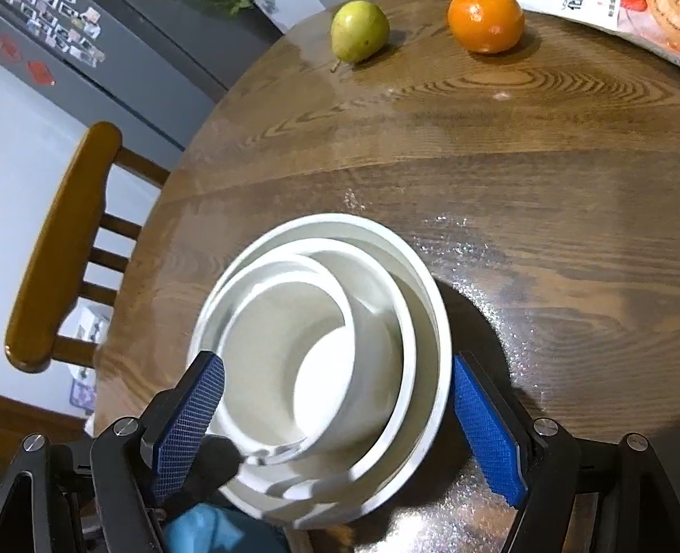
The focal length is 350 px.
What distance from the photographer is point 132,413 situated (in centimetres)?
29.4

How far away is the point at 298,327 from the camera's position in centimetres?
17.0

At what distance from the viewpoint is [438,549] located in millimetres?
127

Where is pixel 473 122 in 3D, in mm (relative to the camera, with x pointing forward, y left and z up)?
(206, -89, 101)

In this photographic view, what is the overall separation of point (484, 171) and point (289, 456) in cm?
18.1

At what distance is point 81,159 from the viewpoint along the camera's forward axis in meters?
0.456

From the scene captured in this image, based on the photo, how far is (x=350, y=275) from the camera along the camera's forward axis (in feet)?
0.464

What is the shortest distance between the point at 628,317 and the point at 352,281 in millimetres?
130

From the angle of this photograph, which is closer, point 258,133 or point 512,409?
point 512,409

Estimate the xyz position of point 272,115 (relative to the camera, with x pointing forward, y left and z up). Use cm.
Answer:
(35.1, 7.4, 17.5)

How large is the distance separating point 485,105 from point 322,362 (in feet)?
0.637

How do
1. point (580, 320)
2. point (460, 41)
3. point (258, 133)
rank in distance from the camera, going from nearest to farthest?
1. point (580, 320)
2. point (460, 41)
3. point (258, 133)

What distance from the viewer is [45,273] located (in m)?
0.388

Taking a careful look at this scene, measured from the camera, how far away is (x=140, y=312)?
35.2 cm

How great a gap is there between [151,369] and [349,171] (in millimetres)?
260

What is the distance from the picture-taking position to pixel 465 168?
0.198 m

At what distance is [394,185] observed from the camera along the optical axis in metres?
0.223

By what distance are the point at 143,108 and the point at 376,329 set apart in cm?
140.1

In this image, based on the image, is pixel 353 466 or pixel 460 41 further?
pixel 460 41

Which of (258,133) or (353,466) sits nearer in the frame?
(353,466)

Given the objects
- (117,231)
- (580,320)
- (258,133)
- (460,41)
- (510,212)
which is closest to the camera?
(580,320)

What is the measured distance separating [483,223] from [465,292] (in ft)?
0.131

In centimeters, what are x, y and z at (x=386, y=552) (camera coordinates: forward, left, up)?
(13.8, -2.4, -14.1)
